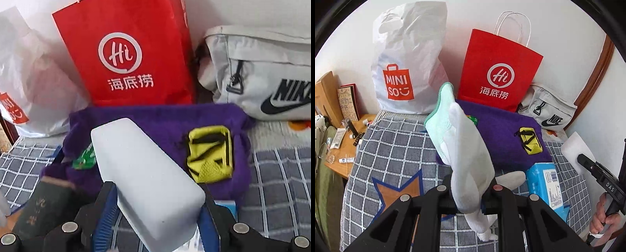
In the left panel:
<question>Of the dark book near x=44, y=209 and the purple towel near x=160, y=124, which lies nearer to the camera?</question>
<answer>The dark book</answer>
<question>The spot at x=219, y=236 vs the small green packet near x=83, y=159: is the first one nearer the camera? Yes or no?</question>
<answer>Yes</answer>
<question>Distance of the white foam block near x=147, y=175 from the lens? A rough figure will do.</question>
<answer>108 mm</answer>
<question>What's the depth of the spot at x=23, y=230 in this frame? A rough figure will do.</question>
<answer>234 mm</answer>
